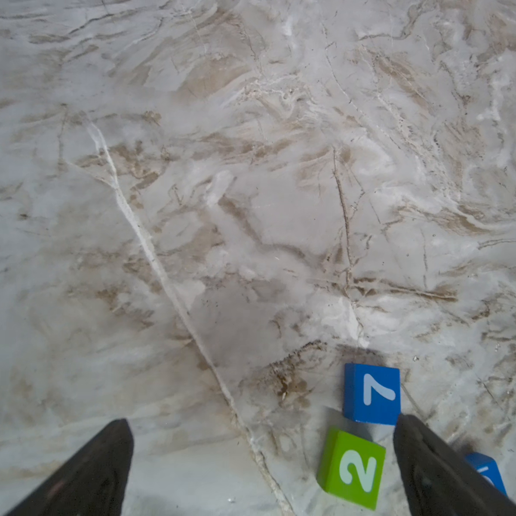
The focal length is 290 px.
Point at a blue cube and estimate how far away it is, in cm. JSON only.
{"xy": [372, 382], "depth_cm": 17.3}
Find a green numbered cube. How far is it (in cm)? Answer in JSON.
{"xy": [349, 477], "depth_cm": 15.8}
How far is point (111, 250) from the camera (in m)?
0.186
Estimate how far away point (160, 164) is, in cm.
20.6
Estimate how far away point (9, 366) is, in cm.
16.1
